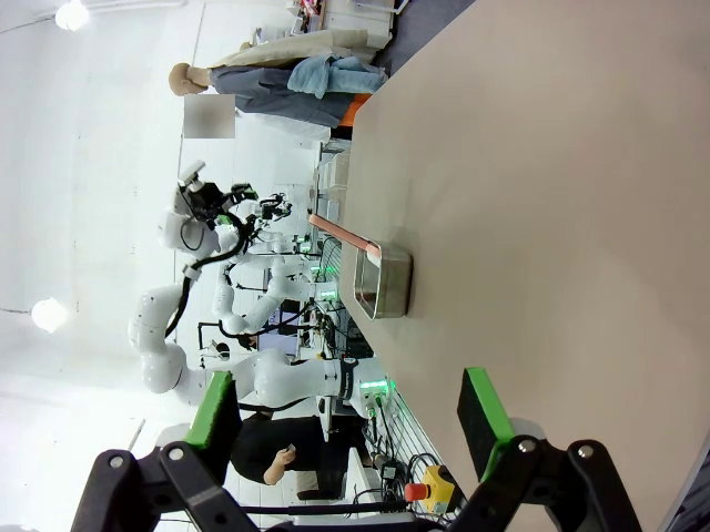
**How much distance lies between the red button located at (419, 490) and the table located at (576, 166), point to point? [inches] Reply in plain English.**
roughly 25.4 inches

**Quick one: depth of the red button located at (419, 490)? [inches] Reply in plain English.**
26.9 inches from the camera.

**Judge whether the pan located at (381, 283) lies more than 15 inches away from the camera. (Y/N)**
Y

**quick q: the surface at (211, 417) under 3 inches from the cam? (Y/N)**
N

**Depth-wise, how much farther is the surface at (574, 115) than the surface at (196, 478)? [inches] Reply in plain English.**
It's 7.9 inches farther away.

